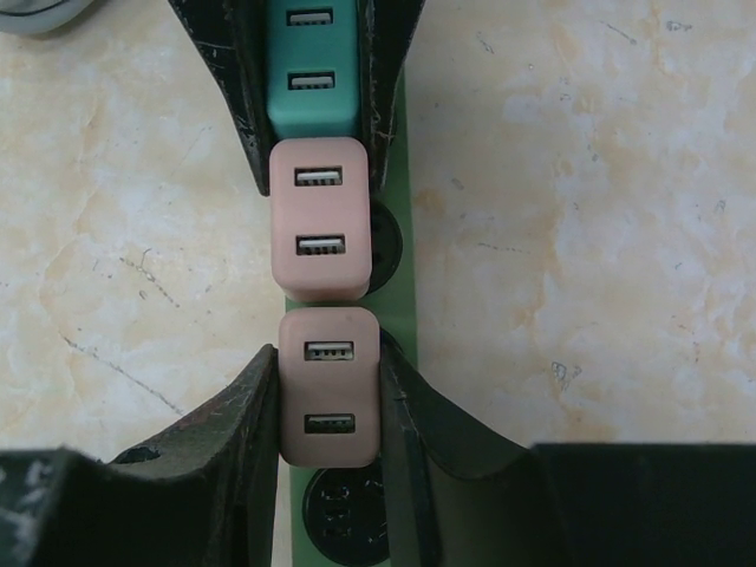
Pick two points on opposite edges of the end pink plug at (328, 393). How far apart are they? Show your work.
True span: about 3.9 cm
Endpoints: (328, 307), (328, 468)
Span in pixels = 468 - 307 = 161 px
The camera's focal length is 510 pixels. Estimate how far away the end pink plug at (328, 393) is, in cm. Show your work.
Depth = focal length * true span / span in pixels = 510 * 3.9 / 161 = 12.4 cm
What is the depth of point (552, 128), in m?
0.212
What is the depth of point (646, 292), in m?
0.207
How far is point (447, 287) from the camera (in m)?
0.208
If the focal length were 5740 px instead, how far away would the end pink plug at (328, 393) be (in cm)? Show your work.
Depth = focal length * true span / span in pixels = 5740 * 3.9 / 161 = 139.0 cm
